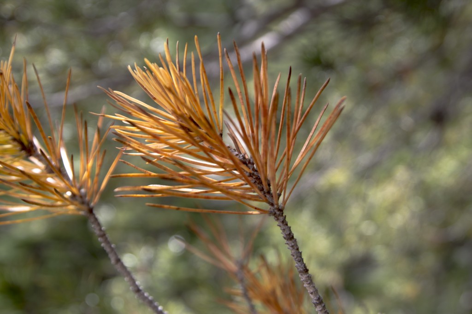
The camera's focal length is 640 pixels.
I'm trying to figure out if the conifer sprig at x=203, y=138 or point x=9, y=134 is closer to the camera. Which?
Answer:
Comparing the conifer sprig at x=203, y=138 with point x=9, y=134, the nearer to the camera is the conifer sprig at x=203, y=138.
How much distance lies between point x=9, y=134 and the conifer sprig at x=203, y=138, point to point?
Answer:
The conifer sprig at x=203, y=138 lies at a distance from point x=9, y=134 of about 9.6 cm.
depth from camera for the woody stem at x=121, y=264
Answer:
The woody stem at x=121, y=264 lies at roughly 27.1 cm from the camera.
